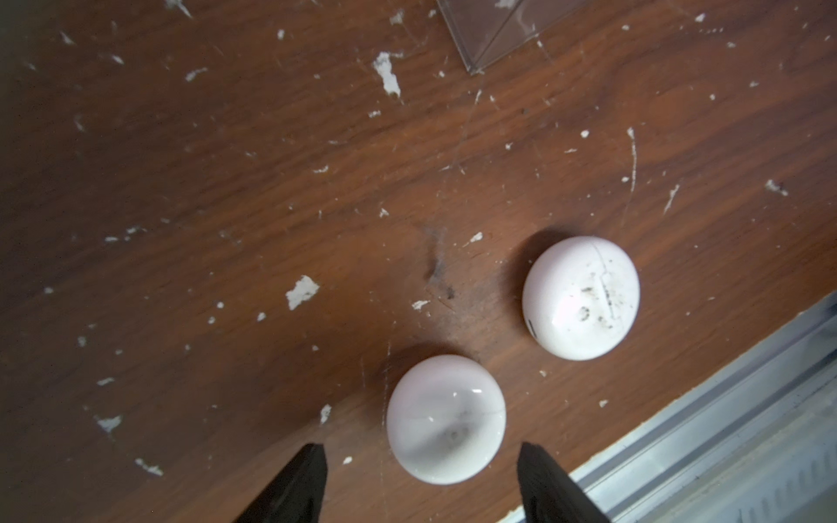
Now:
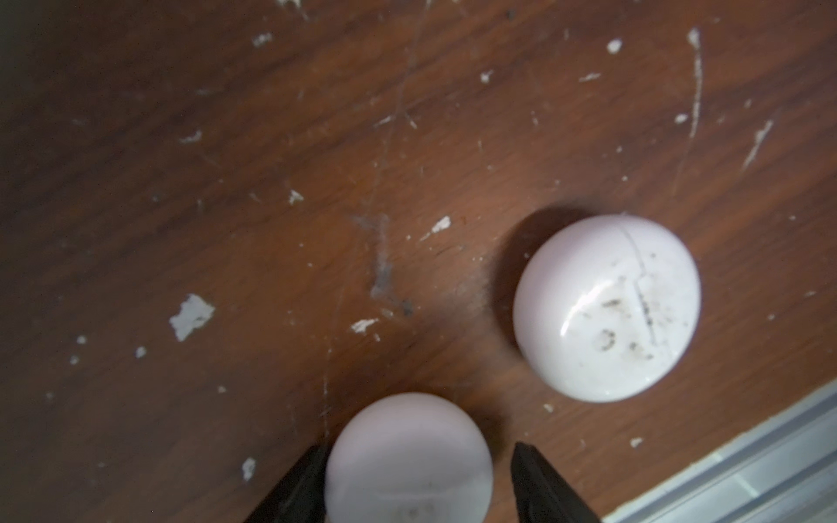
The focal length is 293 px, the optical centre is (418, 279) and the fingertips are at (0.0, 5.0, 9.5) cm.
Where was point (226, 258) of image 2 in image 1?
[332, 251]
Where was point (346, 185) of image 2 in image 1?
[418, 207]
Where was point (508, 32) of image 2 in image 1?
[522, 121]
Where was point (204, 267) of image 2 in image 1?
[316, 257]
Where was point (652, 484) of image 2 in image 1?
[616, 438]
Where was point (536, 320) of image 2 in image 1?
[539, 301]
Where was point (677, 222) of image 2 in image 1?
[625, 244]
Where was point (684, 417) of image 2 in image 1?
[635, 386]
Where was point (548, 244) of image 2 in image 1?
[545, 254]
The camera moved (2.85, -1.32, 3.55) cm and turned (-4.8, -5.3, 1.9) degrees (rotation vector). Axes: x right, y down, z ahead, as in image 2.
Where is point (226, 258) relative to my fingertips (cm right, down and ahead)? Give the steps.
Match in image 1: (332, 251)
Lens distortion: small
Without the rotation = (332, 251) rotated by (4.8, 5.3, -1.9) degrees = (359, 229)
Parallax in x = 359 - 226 = 133 px
Pixels from centre = 359 - 418 = -59 px
Depth = (focal length * move right - pixels from centre * move ahead) / parallax = (293 * 2.85 - (-59) * 3.55) / 133 = (835.05 - (-209.45)) / 133 = 1044.5 / 133 = 7.9 cm
Right of the camera = (x - centre x) * depth / focal length = (226 - 418) * 7.9 / 293 = -5.2 cm
Down from the camera = (y - centre y) * depth / focal length = (258 - 279) * 7.9 / 293 = -0.6 cm
Offset = (right, down, depth) - fingertips = (-5.2, -0.6, 7.9) - (0.0, 5.0, 9.5) = (-5.2, -5.6, -1.6) cm
Would closing now pinch that exact spot? no
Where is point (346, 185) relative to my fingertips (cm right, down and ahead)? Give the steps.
Match in image 1: (418, 207)
Lens distortion: small
Without the rotation = (418, 207) rotated by (4.8, 5.3, -1.9) degrees = (443, 180)
Parallax in x = 443 - 346 = 97 px
Pixels from centre = 443 - 418 = 25 px
Depth = (focal length * move right - pixels from centre * move ahead) / parallax = (293 * 2.85 - 25 * 3.55) / 97 = (835.05 - 88.75) / 97 = 746.3 / 97 = 7.7 cm
Right of the camera: about -1.9 cm
Down from the camera: about -2.3 cm
Offset = (right, down, depth) - fingertips = (-1.9, -2.3, 7.7) - (0.0, 5.0, 9.5) = (-1.9, -7.3, -1.8) cm
Would closing now pinch that exact spot? no
